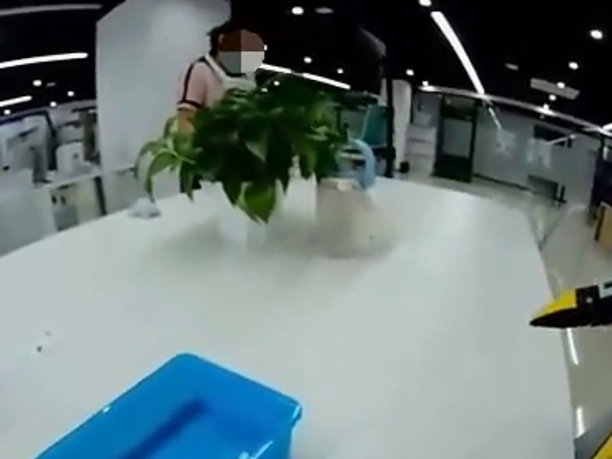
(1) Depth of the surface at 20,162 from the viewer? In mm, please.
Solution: I'd estimate 2451 mm.
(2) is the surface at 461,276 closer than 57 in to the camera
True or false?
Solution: True
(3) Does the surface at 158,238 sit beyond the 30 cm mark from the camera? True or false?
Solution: True
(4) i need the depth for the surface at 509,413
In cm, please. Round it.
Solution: Its depth is about 28 cm.
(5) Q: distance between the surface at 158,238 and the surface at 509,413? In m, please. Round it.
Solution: I'd say 0.73 m.
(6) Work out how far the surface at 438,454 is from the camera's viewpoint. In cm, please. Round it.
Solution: Roughly 23 cm from the viewpoint.
